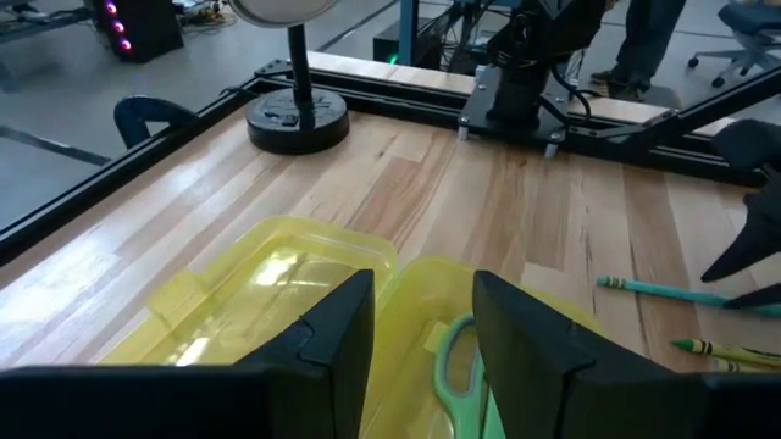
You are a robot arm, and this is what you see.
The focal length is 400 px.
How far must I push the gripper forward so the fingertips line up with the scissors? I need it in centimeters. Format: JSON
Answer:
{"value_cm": 9.3}
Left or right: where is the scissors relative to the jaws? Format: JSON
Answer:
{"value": "right"}
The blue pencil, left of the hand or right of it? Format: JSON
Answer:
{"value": "right"}
